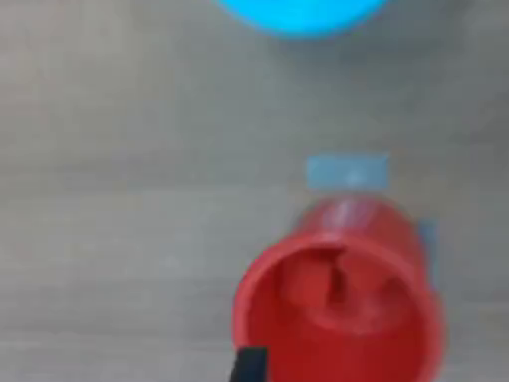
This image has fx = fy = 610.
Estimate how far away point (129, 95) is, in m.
0.34
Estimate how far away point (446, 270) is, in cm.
33.4
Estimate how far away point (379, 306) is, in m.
0.34
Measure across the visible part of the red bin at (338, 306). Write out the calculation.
Actual size ≈ 9.0 cm
Edges: (236, 291), (434, 291)
Apparent size = 434 − 236 = 198 px
